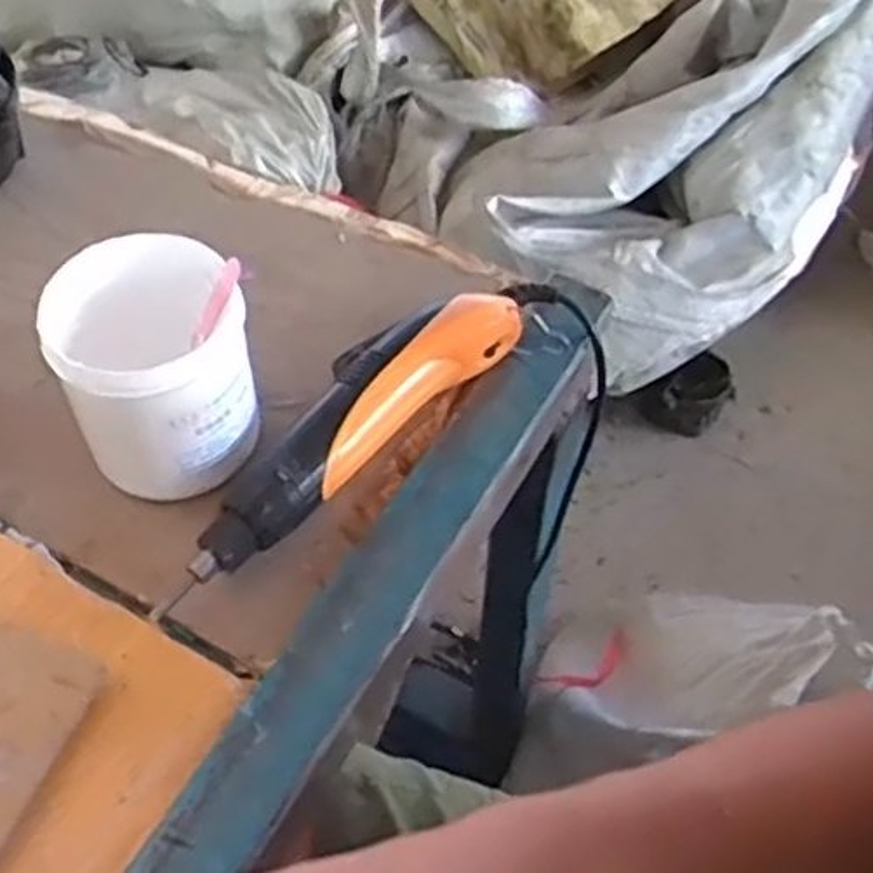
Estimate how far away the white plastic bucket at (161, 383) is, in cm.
51.4
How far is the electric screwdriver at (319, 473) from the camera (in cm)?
53.8
